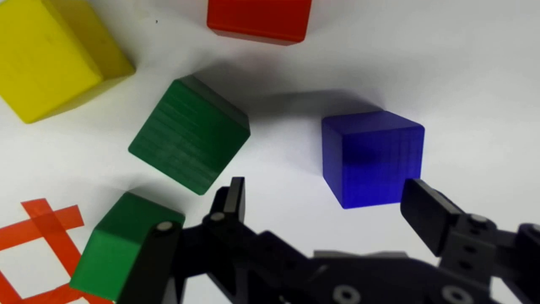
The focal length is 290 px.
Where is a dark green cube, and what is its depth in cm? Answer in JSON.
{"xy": [189, 135], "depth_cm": 15.8}
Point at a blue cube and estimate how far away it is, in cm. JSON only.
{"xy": [379, 164], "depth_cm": 17.3}
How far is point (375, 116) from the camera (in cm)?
19.7
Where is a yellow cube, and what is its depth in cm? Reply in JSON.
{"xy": [42, 63], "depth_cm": 14.1}
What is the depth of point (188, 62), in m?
0.19
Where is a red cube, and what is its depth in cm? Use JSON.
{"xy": [259, 17], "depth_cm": 14.2}
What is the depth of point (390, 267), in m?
0.08
